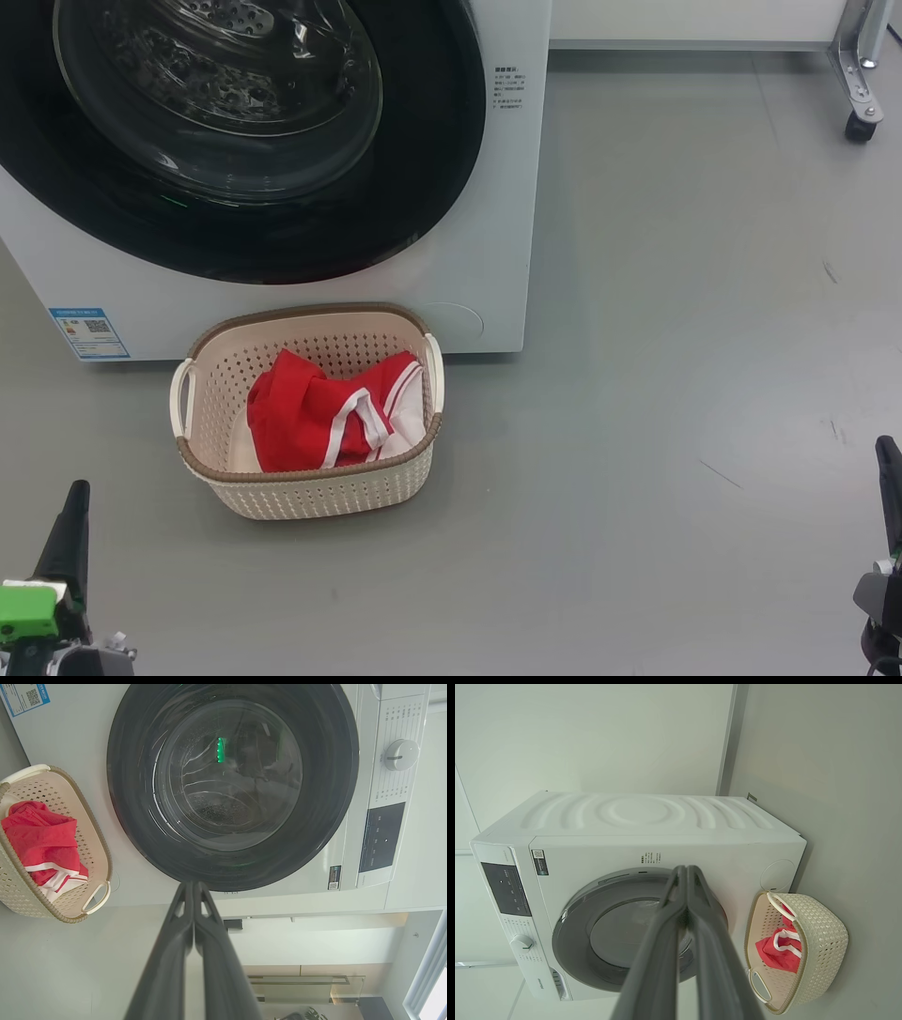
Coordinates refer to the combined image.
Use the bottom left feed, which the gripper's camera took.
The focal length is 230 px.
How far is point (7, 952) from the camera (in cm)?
47.4
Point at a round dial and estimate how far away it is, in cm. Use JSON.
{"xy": [401, 755], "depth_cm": 41.3}
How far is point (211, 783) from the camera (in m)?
0.52
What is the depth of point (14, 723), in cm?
46.7
